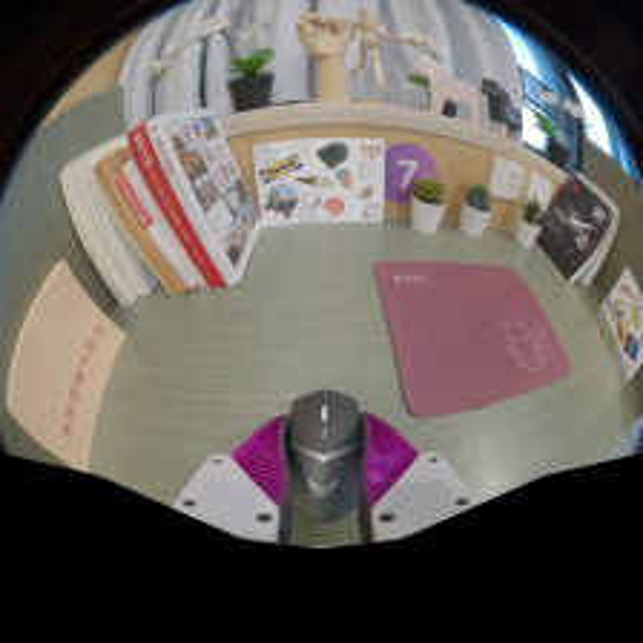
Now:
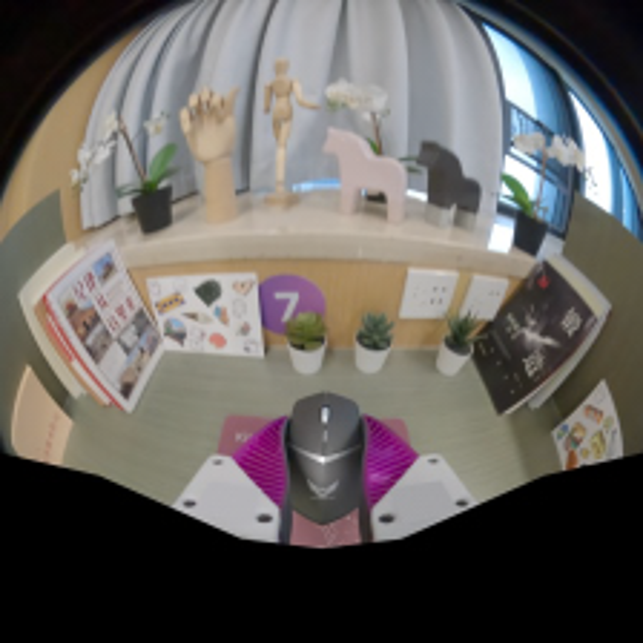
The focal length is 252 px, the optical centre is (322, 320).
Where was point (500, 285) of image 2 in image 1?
[548, 185]
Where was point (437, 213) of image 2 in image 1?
[499, 126]
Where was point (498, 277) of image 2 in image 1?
[546, 178]
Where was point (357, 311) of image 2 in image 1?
[459, 184]
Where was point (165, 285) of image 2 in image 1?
[279, 150]
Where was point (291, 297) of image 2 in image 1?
[411, 164]
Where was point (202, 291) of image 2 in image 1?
[325, 153]
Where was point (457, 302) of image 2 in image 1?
[525, 190]
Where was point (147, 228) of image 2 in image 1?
[243, 107]
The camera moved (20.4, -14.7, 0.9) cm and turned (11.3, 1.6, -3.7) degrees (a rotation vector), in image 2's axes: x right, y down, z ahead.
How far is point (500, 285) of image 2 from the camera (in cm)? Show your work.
Match in image 1: (548, 185)
Lens distortion: too large to triangulate
Depth by eye: about 36.4 cm
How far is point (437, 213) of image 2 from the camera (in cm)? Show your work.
Match in image 1: (499, 126)
Lens distortion: too large to triangulate
Depth by eye: about 37.7 cm
